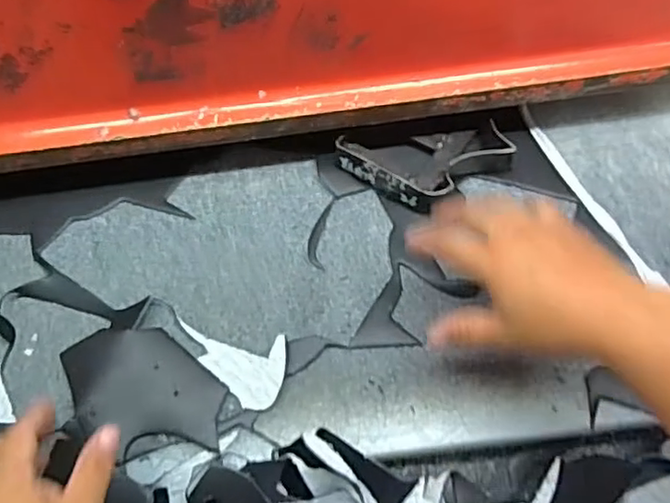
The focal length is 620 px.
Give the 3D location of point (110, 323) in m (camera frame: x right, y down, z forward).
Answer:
(-0.182, 0.059, 0.496)

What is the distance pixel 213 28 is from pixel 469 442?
0.355m

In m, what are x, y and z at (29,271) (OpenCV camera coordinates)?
(-0.260, 0.017, 0.517)

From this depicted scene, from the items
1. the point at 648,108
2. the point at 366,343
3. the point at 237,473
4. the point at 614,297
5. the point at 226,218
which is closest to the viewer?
the point at 614,297

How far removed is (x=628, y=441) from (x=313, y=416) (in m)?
0.246

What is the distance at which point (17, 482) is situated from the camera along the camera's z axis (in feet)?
1.160

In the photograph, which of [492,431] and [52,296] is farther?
[52,296]

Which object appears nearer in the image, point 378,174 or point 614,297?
point 614,297

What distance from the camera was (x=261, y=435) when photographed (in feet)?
1.496

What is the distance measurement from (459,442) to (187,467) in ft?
0.653

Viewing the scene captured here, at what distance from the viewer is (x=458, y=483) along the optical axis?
18.63 inches

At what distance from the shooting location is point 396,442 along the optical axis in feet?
1.492

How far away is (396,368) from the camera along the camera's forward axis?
48.0 cm

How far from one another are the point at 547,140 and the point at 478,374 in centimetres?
23.6

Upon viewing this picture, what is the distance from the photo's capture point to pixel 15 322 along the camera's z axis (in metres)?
0.495

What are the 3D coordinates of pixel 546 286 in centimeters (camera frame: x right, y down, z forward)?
(12.6, 2.1, 37.2)

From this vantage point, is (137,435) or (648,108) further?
(648,108)

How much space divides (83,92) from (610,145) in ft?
1.529

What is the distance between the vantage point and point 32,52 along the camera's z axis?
0.440 metres

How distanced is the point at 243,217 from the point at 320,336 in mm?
131

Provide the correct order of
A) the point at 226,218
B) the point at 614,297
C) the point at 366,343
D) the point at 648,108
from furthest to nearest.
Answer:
the point at 648,108
the point at 226,218
the point at 366,343
the point at 614,297

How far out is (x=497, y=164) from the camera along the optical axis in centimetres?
54.9

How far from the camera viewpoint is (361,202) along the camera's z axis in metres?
0.548
